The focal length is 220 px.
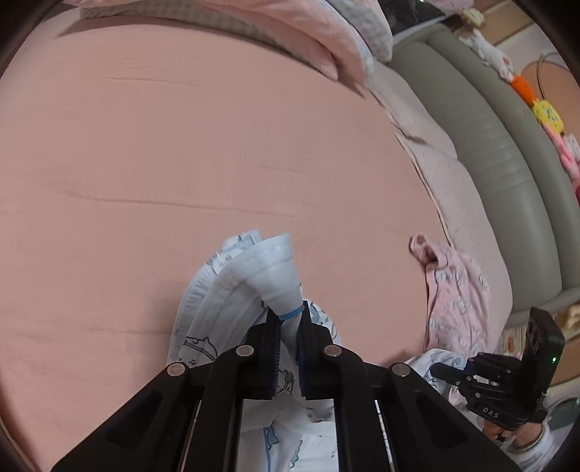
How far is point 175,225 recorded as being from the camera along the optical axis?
183mm

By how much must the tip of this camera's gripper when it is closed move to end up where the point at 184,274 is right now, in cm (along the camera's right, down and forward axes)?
(-8.6, -1.1, 4.2)

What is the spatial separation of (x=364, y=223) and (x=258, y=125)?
207mm

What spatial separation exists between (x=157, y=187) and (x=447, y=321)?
0.452 meters

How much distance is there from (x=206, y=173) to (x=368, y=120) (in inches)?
18.98

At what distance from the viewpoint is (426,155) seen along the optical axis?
580mm

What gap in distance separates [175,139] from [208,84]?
0.144m

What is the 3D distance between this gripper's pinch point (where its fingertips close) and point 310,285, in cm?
10.2

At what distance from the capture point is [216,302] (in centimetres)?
11.4

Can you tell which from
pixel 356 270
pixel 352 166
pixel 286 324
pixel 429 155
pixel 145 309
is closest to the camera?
pixel 286 324

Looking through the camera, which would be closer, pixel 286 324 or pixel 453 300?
pixel 286 324

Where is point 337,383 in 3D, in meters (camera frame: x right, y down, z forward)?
(0.017, 0.047, 0.065)

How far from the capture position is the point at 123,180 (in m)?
0.167

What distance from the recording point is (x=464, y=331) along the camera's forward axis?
0.298 m

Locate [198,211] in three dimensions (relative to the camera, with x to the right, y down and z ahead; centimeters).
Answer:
(-8.4, -3.3, 19.8)

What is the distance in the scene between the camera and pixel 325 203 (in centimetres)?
28.5

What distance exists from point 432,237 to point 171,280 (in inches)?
20.07

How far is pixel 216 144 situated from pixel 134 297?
0.187 m

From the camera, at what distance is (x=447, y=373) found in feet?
0.617

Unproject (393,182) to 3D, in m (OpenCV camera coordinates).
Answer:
(0.225, -0.136, 0.421)

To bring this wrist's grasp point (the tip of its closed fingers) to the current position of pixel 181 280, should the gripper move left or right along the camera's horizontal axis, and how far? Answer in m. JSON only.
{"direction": "left", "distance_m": 0.088}

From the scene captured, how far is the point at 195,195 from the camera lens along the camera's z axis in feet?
0.661

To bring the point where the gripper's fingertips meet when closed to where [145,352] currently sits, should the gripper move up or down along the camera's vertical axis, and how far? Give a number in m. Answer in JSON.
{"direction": "down", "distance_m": 0.047}

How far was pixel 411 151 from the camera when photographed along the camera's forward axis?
563 millimetres

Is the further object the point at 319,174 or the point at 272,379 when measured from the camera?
the point at 319,174

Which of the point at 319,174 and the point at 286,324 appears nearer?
the point at 286,324

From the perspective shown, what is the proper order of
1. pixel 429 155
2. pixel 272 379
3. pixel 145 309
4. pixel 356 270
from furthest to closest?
pixel 429 155 > pixel 356 270 > pixel 145 309 > pixel 272 379
